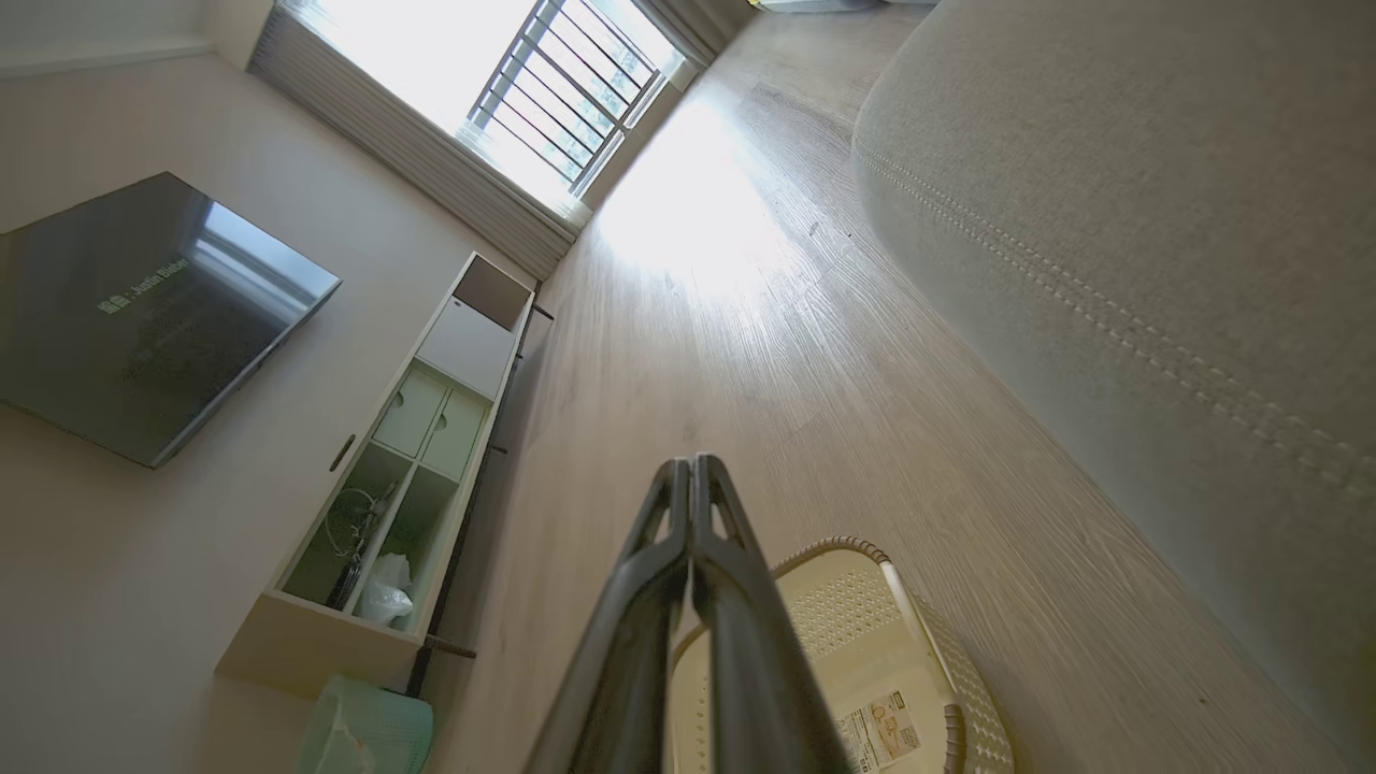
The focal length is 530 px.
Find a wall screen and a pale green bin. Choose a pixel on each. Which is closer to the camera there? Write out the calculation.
Wall screen: at (139, 312), depth ≈ 155.2 cm
Pale green bin: at (360, 735), depth ≈ 115.0 cm
Compare the depths: 115.0 < 155.2
Answer: pale green bin
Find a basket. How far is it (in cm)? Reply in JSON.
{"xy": [946, 687], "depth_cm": 33.4}
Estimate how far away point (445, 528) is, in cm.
150.4
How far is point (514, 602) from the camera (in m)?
1.319
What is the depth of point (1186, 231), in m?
0.171
